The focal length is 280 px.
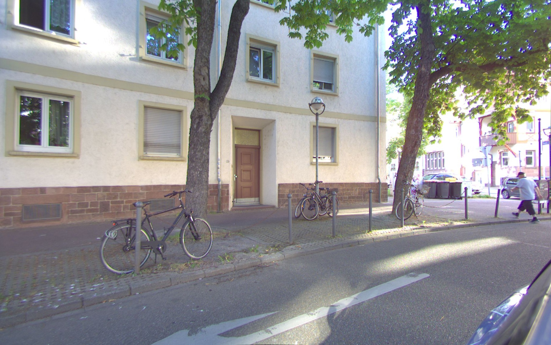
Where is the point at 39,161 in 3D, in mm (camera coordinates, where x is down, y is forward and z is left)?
(-203, 7349, 5988)

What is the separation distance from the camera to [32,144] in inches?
291

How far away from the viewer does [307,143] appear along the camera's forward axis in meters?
12.2

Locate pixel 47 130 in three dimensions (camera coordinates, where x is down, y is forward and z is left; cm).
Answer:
(-99, 764, 601)

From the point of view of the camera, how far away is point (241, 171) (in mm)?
11501

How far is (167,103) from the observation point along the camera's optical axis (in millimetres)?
9300

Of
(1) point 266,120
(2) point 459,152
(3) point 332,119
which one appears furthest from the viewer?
(2) point 459,152

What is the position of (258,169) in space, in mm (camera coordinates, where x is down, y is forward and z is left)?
(-2, 11859, 558)

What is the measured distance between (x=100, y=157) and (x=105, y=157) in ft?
0.39

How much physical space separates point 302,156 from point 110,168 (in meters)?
7.07

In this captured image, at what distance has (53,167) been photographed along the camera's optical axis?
7.55 m

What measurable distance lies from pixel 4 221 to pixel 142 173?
332 cm

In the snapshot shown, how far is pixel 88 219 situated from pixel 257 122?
654cm

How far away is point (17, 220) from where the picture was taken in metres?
7.02

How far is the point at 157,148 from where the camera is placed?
9.24m

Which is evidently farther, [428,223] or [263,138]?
[263,138]

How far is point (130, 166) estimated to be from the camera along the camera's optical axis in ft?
28.4

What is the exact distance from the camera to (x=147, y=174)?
8.92m

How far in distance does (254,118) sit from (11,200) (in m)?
7.55

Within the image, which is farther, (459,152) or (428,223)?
(459,152)

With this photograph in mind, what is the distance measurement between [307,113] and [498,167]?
36389mm

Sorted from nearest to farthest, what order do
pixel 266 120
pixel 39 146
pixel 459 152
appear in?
pixel 39 146 → pixel 266 120 → pixel 459 152

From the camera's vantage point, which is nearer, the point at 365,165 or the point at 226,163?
the point at 226,163
